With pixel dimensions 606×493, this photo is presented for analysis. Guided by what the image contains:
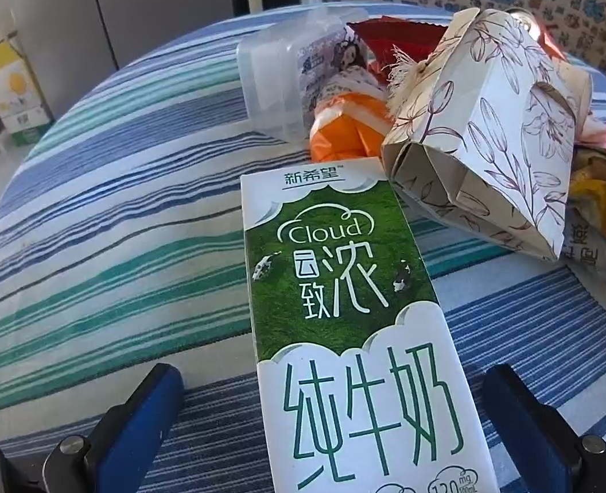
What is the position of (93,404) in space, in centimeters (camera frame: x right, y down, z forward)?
(-8.8, 6.2, 11.7)

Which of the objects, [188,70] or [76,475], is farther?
[188,70]

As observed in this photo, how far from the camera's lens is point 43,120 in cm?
136.0

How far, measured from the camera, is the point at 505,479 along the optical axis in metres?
0.09

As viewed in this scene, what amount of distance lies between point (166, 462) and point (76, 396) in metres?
0.05

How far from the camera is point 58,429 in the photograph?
0.361ft

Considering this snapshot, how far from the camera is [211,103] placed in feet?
0.84

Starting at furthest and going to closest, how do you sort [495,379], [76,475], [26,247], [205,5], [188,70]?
[205,5]
[188,70]
[26,247]
[495,379]
[76,475]

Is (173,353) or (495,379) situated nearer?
(495,379)

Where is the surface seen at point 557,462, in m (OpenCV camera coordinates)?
(0.057, 0.048, 0.053)

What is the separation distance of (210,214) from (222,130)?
8.0 centimetres

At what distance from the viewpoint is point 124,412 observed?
0.266 ft

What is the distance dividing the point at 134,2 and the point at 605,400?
125.1 centimetres

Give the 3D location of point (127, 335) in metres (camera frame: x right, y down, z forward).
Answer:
(-0.076, 0.037, 0.137)

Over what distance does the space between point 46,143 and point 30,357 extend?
0.23 m

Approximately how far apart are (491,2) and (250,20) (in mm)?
652

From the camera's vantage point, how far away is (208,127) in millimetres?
234

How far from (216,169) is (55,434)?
0.533ft

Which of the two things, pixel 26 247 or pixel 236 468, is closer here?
pixel 236 468

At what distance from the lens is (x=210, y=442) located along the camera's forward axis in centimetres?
10.8

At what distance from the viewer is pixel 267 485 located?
9.7 cm

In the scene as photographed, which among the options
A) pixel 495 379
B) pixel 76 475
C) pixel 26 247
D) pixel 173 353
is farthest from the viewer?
pixel 26 247

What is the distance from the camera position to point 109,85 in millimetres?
323
